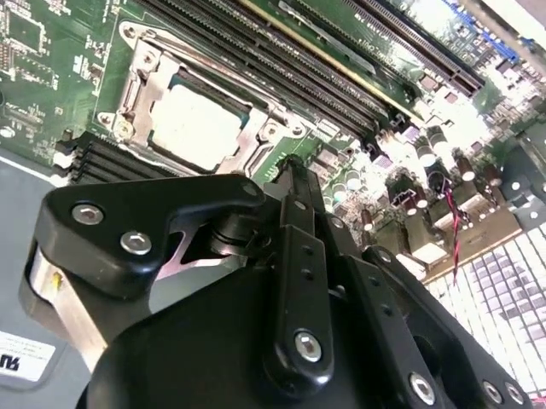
Q1. Give an estimate of the distance between the spot at (348, 257) and the spot at (224, 246). (Unit: m) A rough figure will do. Leave out the unit.
A1. 0.04

Q2. For this image, determine the depth of the spot at (449, 250). (Unit: m) A rough figure will do. Leave out the unit.
A2. 0.20

Q3. Check whether the spot at (188, 337) lies at a greater depth than the spot at (500, 282).
A3. no

Q4. How far does the camera sit from the spot at (72, 141)? (Unit: m) A rough figure will do. Leave out the unit.
A4. 0.19

Q5. the spot at (348, 257) or the spot at (397, 71) nearer to camera
A5. spot at (348, 257)

Q6. What is the distance between the camera and the spot at (224, 246)? (Unit: m) A rough figure will do. Leave out the unit.
A6. 0.11

Q7. What's the spatial distance between the spot at (188, 337) and the spot at (449, 250)? (Unit: m) A rough figure will do. Leave out the unit.
A7. 0.18

